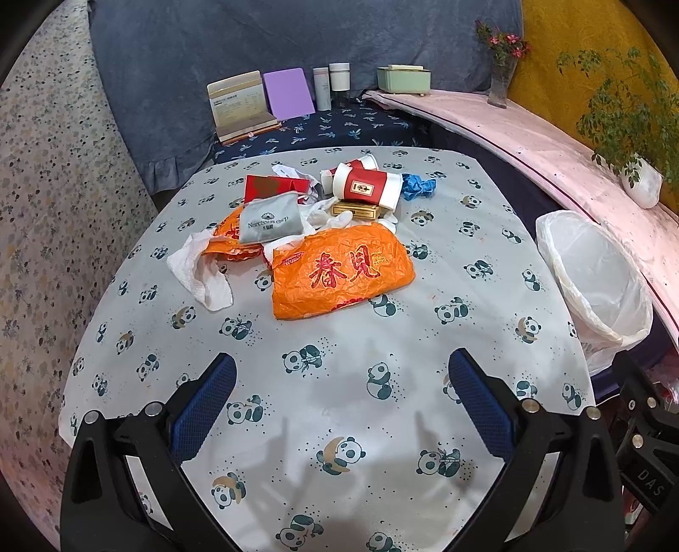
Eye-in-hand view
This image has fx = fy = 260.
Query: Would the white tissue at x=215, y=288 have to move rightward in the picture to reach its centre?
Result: yes
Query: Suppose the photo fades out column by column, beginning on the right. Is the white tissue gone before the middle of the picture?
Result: no
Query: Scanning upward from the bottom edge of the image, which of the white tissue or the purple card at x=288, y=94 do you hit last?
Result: the purple card
